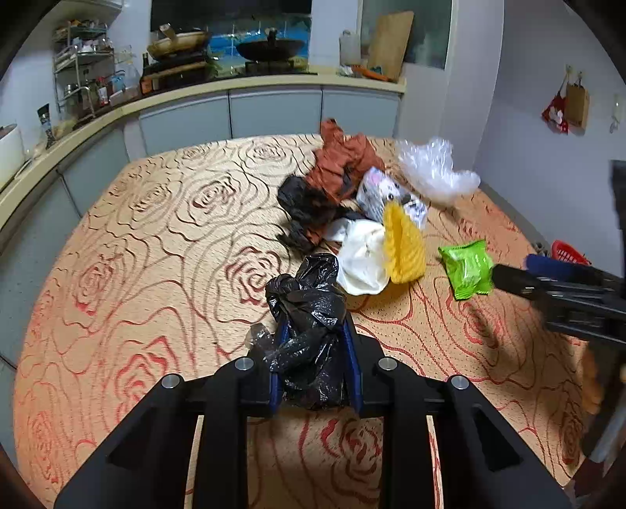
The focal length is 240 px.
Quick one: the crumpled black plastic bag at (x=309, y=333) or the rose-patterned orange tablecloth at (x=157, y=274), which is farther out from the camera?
the rose-patterned orange tablecloth
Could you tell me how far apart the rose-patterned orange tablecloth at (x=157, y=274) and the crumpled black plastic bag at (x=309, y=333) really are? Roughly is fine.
roughly 159 millimetres
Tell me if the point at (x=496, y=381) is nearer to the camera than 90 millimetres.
no
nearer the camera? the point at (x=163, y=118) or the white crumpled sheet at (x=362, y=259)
the white crumpled sheet at (x=362, y=259)
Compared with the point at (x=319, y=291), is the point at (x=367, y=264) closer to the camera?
no
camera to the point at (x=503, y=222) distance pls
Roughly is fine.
roughly 272 millimetres
